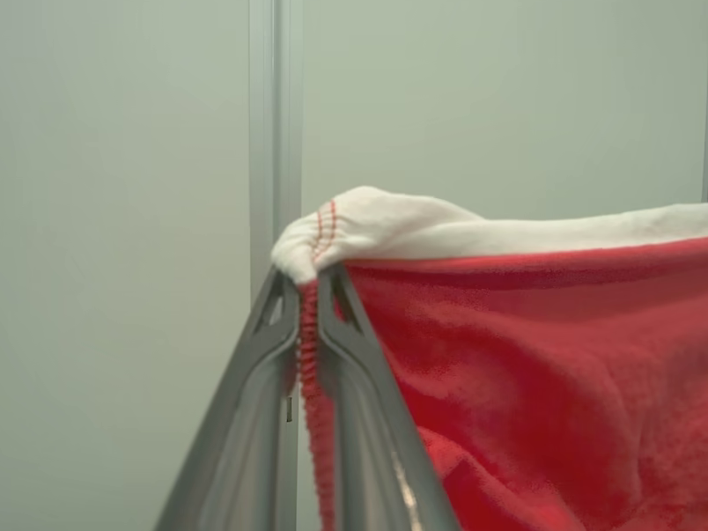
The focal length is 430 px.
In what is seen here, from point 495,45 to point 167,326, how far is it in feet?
2.11

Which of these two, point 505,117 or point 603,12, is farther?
point 603,12

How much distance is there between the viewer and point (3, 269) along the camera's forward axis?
1.263ft

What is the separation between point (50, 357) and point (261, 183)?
30.5cm

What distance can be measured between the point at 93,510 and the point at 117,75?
483 mm

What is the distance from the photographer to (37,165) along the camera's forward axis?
0.39 m

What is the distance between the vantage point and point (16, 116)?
0.38 metres

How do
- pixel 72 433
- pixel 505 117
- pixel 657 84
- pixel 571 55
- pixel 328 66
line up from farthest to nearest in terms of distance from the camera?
pixel 657 84, pixel 571 55, pixel 505 117, pixel 328 66, pixel 72 433

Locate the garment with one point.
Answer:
(566, 401)

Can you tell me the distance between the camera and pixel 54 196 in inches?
15.89

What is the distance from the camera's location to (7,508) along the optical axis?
0.40 m

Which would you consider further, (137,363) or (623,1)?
(623,1)

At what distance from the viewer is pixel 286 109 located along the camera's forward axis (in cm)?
53.6

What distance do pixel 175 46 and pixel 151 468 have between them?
0.49m

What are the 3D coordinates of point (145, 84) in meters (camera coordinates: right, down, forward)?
(-0.229, -0.202, 0.442)

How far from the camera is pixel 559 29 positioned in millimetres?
762

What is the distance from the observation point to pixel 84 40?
0.41 metres

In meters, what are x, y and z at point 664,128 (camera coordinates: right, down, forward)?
(0.617, -0.276, 0.927)
